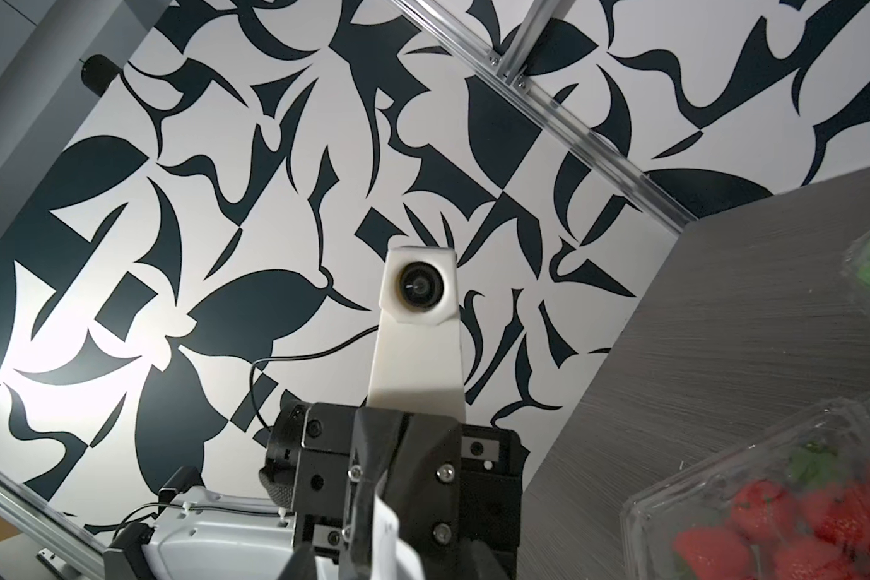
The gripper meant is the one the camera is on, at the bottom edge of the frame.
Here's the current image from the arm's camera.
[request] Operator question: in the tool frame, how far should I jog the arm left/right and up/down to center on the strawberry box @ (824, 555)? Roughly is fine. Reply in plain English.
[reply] The alignment correction needed for the strawberry box @ (824, 555) in the end effector's frame is 0.26 m right and 0.14 m down.
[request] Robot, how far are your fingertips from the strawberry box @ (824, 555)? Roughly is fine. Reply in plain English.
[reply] The gap between the jaw tips and the strawberry box @ (824, 555) is about 0.31 m.
